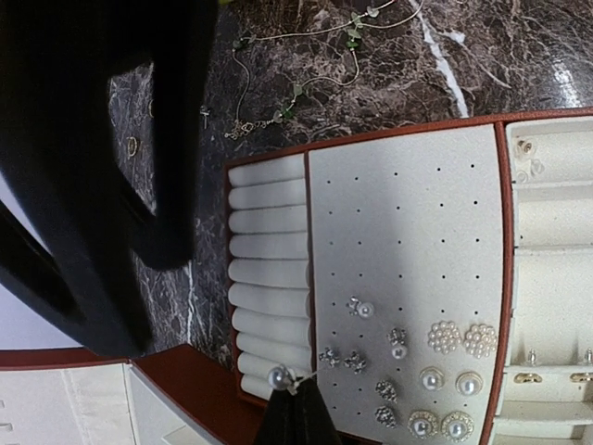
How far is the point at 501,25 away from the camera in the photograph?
11.0 centimetres

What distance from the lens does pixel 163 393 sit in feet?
0.61

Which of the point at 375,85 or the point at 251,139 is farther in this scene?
the point at 251,139

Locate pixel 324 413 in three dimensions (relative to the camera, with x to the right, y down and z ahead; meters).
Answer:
(0.009, 0.047, 0.069)

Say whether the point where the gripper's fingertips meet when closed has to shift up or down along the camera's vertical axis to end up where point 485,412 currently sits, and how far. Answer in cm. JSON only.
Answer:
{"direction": "down", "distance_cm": 2.6}

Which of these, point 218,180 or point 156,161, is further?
point 218,180

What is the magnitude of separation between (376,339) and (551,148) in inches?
4.59

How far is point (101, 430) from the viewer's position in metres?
0.21

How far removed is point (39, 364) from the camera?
0.560 feet

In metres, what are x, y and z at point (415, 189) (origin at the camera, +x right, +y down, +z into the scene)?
(0.052, -0.014, 0.124)

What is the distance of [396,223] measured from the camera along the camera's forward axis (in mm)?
129

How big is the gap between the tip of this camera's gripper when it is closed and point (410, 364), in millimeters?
60

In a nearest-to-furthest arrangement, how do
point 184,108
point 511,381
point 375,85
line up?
point 184,108, point 511,381, point 375,85

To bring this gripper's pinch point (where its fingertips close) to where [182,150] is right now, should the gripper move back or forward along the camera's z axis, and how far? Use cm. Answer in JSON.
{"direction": "back", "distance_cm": 1.7}

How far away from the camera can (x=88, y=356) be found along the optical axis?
20.2 cm

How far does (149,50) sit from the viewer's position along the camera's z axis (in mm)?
65

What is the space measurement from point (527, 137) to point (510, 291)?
0.07m

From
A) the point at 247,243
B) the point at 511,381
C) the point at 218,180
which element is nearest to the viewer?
the point at 511,381

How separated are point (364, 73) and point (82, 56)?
0.16 metres

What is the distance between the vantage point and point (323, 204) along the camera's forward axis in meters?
0.15

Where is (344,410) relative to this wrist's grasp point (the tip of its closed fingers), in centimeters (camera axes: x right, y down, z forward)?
(2.6, 4.2, 5.1)

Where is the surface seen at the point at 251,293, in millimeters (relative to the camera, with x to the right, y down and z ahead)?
(-21, 40, 179)

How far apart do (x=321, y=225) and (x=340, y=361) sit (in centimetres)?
6.7

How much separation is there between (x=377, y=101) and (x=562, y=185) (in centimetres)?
10.1

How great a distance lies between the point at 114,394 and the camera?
0.22 meters

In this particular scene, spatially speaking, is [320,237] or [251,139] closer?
[320,237]

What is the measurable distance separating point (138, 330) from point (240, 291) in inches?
5.18
